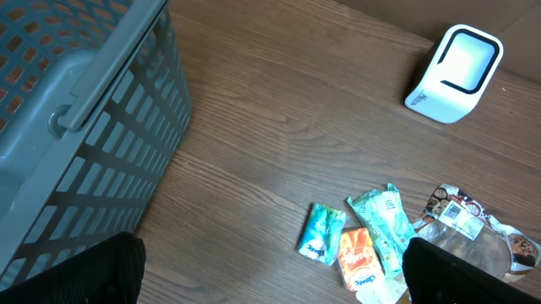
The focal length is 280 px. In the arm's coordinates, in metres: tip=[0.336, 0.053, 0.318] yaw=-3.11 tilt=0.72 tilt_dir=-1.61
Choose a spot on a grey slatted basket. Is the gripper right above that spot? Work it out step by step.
Grey slatted basket: pixel (96, 104)
Going straight down, the gripper lands at: (255, 231)
Offset right in the picture ≈ -0.101 m
Offset up in the picture ≈ 0.077 m
Picture right, in the arm's axes = (cos(yaw), sin(yaw)) = (cos(-3.11), sin(-3.11)) = (-1.000, -0.032)
Picture up, in the arm's axes = (-sin(yaw), cos(yaw)) = (0.032, -1.000)
Move = offset right × picture right + offset up × picture up = -0.101 × (-1.000, -0.032) + 0.077 × (0.032, -1.000) = (0.103, -0.074) m
Target = tip + move = (0.336, 0.053) + (0.103, -0.074) = (0.439, -0.021) m
Distance to move = √(0.103² + (-0.074)²) = 0.127 m
Lined up (within 0.02 m)? 0.127 ≥ 0.02, so no
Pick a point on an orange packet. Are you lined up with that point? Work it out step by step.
Orange packet: pixel (357, 257)
Going straight down, the gripper lands at: (255, 231)
Offset right in the picture ≈ 0.142 m
Offset up in the picture ≈ -0.033 m
Picture right, in the arm's axes = (cos(yaw), sin(yaw)) = (cos(-3.11), sin(-3.11)) = (-1.000, -0.032)
Picture up, in the arm's axes = (-sin(yaw), cos(yaw)) = (0.032, -1.000)
Move = offset right × picture right + offset up × picture up = 0.142 × (-1.000, -0.032) + (-0.033) × (0.032, -1.000) = (-0.143, 0.028) m
Target = tip + move = (0.336, 0.053) + (-0.143, 0.028) = (0.193, 0.081) m
Distance to move = √((-0.143)² + 0.028²) = 0.146 m
Lined up (within 0.02 m)? 0.146 ≥ 0.02, so no
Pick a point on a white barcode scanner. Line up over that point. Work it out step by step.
White barcode scanner: pixel (444, 97)
Going straight down, the gripper lands at: (255, 231)
Offset right in the picture ≈ 0.278 m
Offset up in the picture ≈ 0.198 m
Picture right, in the arm's axes = (cos(yaw), sin(yaw)) = (cos(-3.11), sin(-3.11)) = (-1.000, -0.032)
Picture up, in the arm's axes = (-sin(yaw), cos(yaw)) = (0.032, -1.000)
Move = offset right × picture right + offset up × picture up = 0.278 × (-1.000, -0.032) + 0.198 × (0.032, -1.000) = (-0.272, -0.207) m
Target = tip + move = (0.336, 0.053) + (-0.272, -0.207) = (0.064, -0.154) m
Distance to move = √((-0.272)² + (-0.207)²) = 0.342 m
Lined up before moving (within 0.02 m)? 0.342 ≥ 0.02, so no
